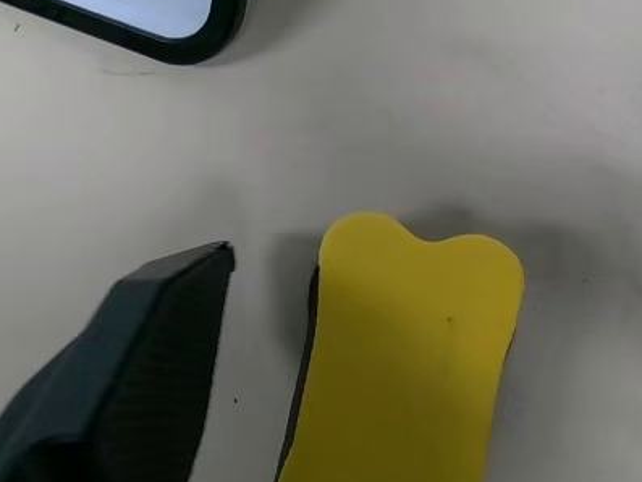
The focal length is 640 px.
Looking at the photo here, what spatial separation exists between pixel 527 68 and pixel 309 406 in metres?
0.071

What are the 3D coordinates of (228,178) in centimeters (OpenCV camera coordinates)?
(-1.8, -1.2, 12.8)

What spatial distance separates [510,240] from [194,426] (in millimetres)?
65

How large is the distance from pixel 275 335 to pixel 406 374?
3.3cm

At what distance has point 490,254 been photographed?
100 mm

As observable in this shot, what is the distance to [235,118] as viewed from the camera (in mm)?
125

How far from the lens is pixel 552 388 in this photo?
0.114 metres

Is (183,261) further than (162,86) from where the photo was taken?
No

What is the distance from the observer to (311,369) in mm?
101

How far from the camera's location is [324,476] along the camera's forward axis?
95mm

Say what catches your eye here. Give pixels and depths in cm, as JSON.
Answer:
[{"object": "yellow eraser", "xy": [405, 387], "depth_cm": 9.8}]

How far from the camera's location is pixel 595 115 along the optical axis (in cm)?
11.3

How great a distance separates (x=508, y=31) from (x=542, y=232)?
1.50 inches

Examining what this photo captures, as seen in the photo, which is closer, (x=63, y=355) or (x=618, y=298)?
(x=63, y=355)

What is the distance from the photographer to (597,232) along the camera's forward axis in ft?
0.376

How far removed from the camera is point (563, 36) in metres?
0.113

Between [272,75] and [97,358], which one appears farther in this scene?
[272,75]

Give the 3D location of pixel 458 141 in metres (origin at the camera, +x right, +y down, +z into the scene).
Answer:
(0.026, -0.019, 0.117)
